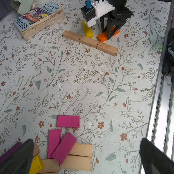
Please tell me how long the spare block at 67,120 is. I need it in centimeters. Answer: 6.1 cm
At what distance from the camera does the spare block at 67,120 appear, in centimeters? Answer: 28.8 cm
